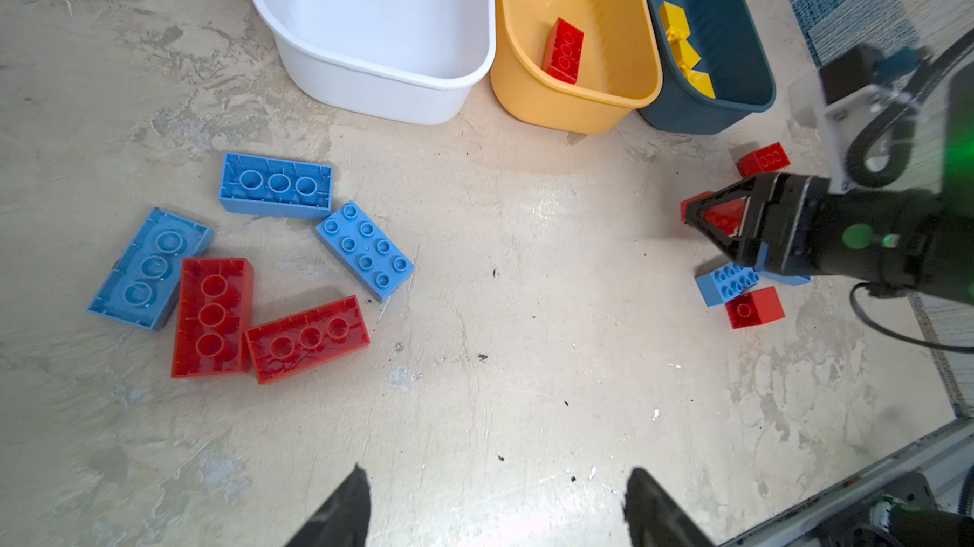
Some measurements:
Compared with the jaws, the red lego near column 307, row 338 is off to the left.
Compared with the jaws, the blue brick near column 138, row 293 is off to the left.
Looking down the gripper's axis, the fingertips are behind the blue brick near column 138, row 293 by 123 mm.
The approach-axis offset between the TCP and the red lego near column 307, row 338 is 129 mm.
